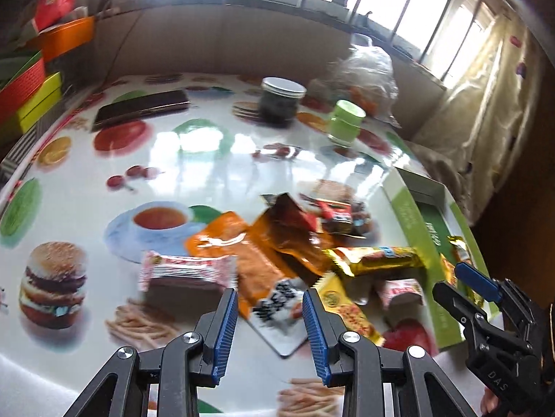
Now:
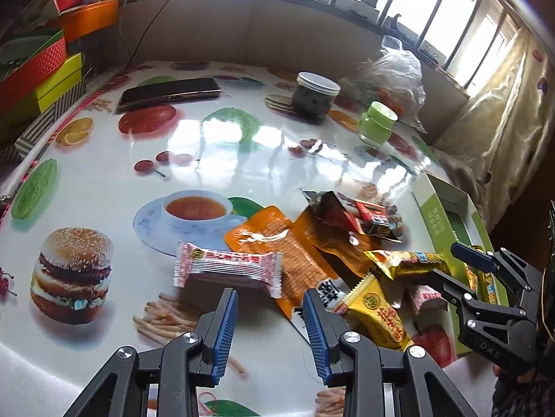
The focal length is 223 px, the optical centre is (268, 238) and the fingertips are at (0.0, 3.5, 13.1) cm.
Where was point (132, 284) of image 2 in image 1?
[104, 290]
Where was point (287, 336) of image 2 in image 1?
[245, 335]
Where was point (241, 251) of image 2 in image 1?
[199, 256]
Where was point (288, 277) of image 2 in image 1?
[244, 278]
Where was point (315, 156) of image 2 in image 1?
[279, 159]
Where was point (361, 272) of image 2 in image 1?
[321, 271]
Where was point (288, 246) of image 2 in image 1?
[244, 248]
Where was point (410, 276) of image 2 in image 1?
[376, 272]
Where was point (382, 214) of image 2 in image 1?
[346, 211]
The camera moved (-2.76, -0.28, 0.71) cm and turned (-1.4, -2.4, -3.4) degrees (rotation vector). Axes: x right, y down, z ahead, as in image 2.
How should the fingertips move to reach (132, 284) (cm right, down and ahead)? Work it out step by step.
In image 1: (104, 290)
Lens distortion: too large to triangulate
Depth ≈ 13.9 cm
Right of the camera ≈ -9.9 cm
Down from the camera ≈ 3.3 cm
From the fingertips = (right, down, depth) − fingertips = (-9.9, 3.3, 13.9) − (0.0, 3.5, 13.1) = (-9.9, -0.2, 0.8) cm
Between the fingers? no
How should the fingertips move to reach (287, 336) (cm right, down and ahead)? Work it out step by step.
In image 1: (245, 335)
Lens distortion: too large to triangulate
Depth ≈ 14.7 cm
Right of the camera ≈ 1.4 cm
Down from the camera ≈ 6.9 cm
From the fingertips = (right, down, depth) − fingertips = (1.4, 6.9, 14.7) − (0.0, 3.5, 13.1) = (1.4, 3.4, 1.6) cm
Between the fingers? no
